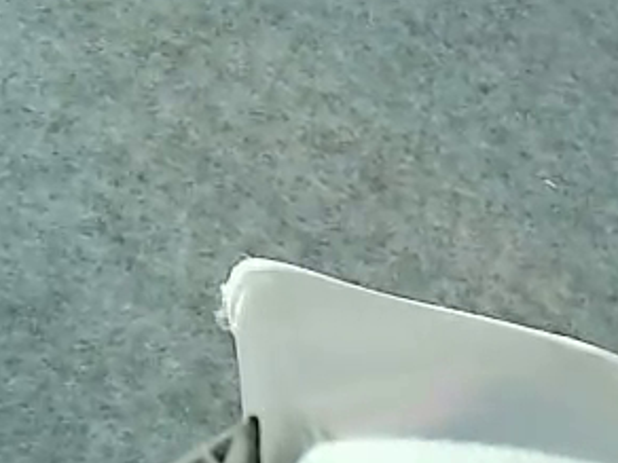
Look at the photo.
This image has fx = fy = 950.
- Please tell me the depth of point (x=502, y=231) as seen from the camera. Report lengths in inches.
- ~13 inches
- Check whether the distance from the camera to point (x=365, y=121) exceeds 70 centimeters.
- nope
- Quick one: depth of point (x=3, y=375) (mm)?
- ~271 millimeters
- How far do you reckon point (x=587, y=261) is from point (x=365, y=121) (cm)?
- ~9 centimeters
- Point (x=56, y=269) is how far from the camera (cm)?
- ~29 centimeters
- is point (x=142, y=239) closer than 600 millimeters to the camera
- yep
